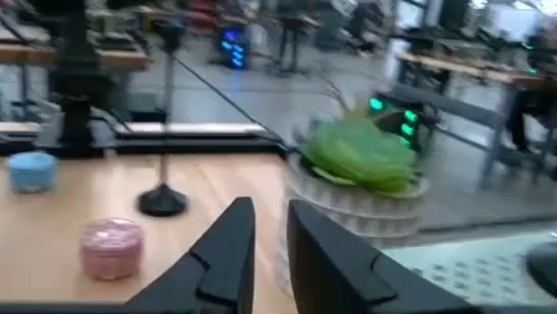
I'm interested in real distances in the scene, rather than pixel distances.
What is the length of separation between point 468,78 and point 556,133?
80.6 cm

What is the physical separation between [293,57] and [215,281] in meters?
5.580

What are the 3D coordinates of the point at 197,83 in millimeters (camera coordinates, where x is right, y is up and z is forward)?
(-1012, 918, 5139)

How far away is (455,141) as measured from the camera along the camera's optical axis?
3.976 meters

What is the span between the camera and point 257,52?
560.5 cm

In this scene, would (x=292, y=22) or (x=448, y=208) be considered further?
(x=292, y=22)

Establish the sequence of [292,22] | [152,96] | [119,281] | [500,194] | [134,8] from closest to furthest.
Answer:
[134,8] → [119,281] → [152,96] → [500,194] → [292,22]

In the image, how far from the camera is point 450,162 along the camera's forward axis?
3.685 metres

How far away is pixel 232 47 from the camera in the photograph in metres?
5.640

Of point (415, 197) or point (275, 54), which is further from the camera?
point (275, 54)

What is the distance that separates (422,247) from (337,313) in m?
0.220

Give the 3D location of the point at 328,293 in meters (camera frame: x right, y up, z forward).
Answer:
(0.009, -0.024, 0.077)

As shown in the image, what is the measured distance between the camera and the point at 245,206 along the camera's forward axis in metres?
0.100

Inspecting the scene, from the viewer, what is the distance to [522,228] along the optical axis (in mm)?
2664

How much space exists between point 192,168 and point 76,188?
19.0 centimetres

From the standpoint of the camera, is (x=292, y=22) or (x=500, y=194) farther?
(x=292, y=22)

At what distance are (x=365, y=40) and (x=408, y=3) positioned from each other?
869 millimetres

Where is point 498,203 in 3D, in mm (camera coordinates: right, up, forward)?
(1452, -306, 2958)

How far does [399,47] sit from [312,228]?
4250 mm

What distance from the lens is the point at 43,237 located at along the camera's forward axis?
0.445m

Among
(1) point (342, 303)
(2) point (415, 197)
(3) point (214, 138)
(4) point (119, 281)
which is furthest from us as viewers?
(3) point (214, 138)

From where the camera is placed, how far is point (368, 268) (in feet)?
0.235

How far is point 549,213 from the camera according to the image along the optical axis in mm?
2907
